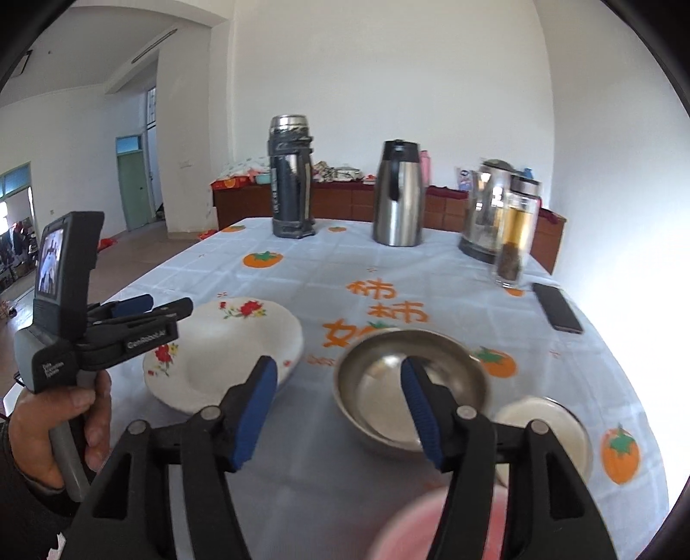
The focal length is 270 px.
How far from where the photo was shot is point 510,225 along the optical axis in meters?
0.409

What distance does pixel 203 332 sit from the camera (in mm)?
303

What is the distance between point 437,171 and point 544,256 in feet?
4.308

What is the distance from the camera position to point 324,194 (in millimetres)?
2257

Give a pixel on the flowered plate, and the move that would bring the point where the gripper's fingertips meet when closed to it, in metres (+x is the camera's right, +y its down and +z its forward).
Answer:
[224, 349], offset (-0.138, 0.030, 0.167)

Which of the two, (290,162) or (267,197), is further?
(267,197)

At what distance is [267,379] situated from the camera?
9.9cm

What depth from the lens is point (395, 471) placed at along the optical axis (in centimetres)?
17.3

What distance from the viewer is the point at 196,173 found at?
2.937 m

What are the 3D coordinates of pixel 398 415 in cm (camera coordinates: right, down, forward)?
(5.2, 10.2, 20.2)

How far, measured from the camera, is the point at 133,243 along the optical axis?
11.759 feet

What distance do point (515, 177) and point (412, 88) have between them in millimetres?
2368

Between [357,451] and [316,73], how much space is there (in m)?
3.064

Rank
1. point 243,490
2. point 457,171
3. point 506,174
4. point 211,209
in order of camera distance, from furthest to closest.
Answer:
1. point 211,209
2. point 457,171
3. point 506,174
4. point 243,490

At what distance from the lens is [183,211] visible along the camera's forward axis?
3.296 m

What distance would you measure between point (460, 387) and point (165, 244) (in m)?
4.211

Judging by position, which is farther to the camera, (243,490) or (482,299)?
(482,299)

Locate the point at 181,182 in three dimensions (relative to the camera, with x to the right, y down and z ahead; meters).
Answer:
(-2.245, -1.623, 3.083)
